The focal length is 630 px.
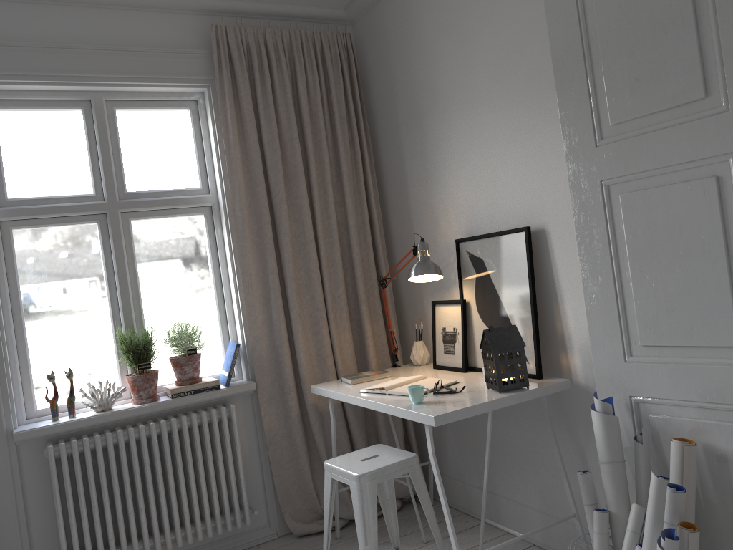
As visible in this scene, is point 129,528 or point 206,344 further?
point 206,344

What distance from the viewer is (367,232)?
351 centimetres

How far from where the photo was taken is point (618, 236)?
2.07 m

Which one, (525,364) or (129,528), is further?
(129,528)

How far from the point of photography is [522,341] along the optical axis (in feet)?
7.92

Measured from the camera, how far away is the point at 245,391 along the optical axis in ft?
10.4

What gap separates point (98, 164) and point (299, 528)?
2071 mm

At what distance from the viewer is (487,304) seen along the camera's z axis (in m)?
2.81

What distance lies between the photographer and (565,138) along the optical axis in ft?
7.17

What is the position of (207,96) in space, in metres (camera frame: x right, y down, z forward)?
(-0.82, -0.91, 3.27)

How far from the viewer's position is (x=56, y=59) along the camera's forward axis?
2.93m

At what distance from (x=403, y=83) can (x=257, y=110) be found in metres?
0.78

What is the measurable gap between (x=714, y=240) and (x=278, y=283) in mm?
2034

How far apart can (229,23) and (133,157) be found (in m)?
0.88

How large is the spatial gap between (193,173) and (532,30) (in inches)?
71.9

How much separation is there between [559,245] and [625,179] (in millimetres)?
495

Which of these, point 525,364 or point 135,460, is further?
point 135,460

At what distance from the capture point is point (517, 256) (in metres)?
2.63

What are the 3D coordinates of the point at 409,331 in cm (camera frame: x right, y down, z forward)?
(24, 33, 355)

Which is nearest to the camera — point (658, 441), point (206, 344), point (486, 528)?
point (658, 441)

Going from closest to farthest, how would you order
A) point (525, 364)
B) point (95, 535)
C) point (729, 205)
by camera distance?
point (729, 205)
point (525, 364)
point (95, 535)

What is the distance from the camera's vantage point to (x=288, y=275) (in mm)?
3246

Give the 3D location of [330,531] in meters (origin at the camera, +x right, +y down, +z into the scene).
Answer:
(-0.15, 1.10, 2.71)
